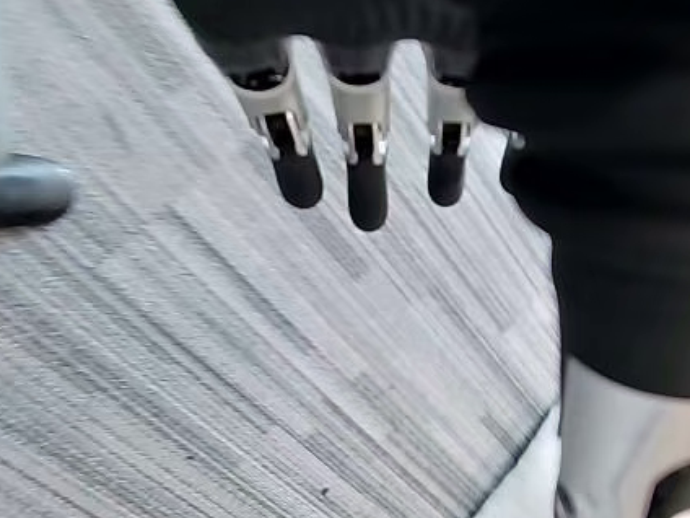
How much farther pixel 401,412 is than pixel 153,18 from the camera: 5.0 inches.
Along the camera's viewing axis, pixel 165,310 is 23.2 inches out.
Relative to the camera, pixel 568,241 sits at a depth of 2.5 inches.
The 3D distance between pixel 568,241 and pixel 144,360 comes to 23.0 inches.
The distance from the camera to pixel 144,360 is 22.8 inches.
